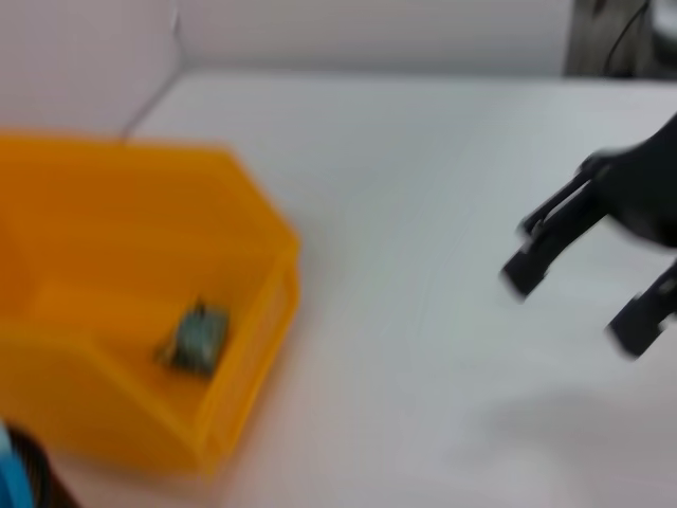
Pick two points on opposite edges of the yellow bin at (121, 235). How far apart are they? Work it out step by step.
True size: about 17.7 cm
Edges: (144, 470), (150, 146)
Size in the image = sqrt((150 - 144)^2 + (470 - 146)^2) = 324 px
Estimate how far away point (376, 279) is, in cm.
43.8
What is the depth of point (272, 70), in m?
0.71
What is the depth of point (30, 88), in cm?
52.1
